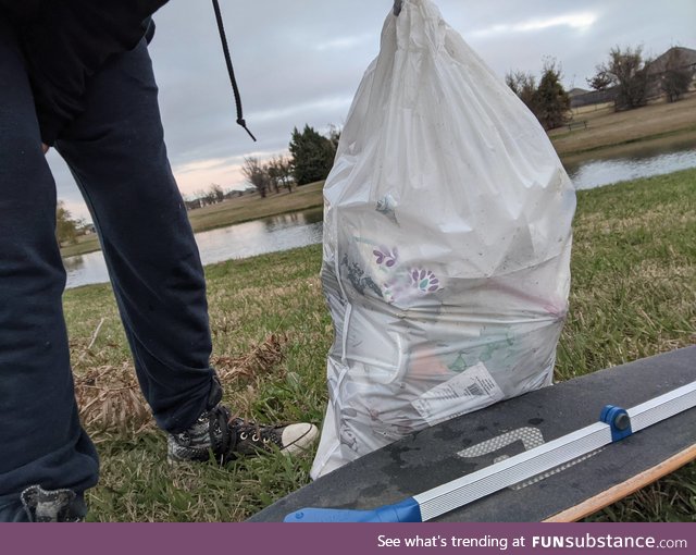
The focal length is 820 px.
The estimated depth of the spot at pixel <3, 271> from the camera is 1.3 m.
Between the spot at pixel <3, 271> and the black sneaker at <236, 439>, the distance is 0.5 m.
From where the picture was taken, the black sneaker at <236, 439> is about 1.5 m away.
From where the picture was taken, the spot at pixel <517, 393> is about 1.4 m away.
